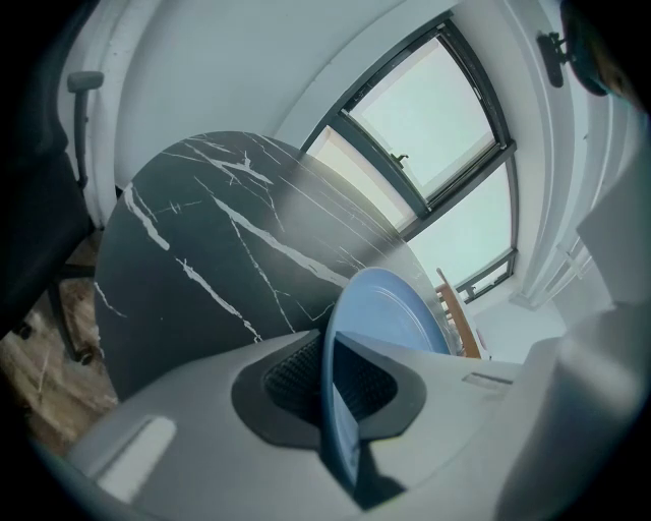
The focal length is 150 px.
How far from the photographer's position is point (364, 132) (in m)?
0.629

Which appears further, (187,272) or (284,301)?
(284,301)

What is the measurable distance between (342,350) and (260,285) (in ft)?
0.240

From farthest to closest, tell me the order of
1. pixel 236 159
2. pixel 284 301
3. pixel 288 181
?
1. pixel 288 181
2. pixel 236 159
3. pixel 284 301

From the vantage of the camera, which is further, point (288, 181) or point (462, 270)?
point (462, 270)

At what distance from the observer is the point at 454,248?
1.251 metres

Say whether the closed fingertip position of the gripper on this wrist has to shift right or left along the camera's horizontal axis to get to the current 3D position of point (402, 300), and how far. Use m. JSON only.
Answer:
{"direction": "right", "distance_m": 0.106}

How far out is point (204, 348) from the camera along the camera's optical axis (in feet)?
0.204

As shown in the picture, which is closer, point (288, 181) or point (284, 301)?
point (284, 301)

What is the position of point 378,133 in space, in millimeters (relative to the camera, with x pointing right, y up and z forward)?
(295, 678, 678)

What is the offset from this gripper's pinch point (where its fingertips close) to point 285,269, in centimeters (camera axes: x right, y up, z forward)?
(-4.3, 4.4, 2.3)

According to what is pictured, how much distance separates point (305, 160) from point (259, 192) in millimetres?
304

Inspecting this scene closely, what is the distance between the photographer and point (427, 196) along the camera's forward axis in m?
0.944

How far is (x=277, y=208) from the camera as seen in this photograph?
0.582ft

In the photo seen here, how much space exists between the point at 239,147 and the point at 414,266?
22.76 inches

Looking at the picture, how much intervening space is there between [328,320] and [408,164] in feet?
3.439

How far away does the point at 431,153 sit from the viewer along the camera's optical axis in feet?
2.366

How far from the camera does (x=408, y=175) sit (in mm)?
845

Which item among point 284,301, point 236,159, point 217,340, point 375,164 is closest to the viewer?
point 217,340

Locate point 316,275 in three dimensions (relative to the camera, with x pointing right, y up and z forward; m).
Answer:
(-0.008, -0.017, 0.154)

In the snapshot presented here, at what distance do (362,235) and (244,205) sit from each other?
234 millimetres

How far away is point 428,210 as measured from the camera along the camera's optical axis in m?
0.931

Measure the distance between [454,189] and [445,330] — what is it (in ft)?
3.190

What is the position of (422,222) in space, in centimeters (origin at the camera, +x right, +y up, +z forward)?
(69.4, 25.3, 96.9)

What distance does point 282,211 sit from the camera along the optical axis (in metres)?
0.180

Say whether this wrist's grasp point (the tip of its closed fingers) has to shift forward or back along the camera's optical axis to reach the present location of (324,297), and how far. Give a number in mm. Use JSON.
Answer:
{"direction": "forward", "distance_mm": 33}

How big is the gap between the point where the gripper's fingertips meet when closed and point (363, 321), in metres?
0.051
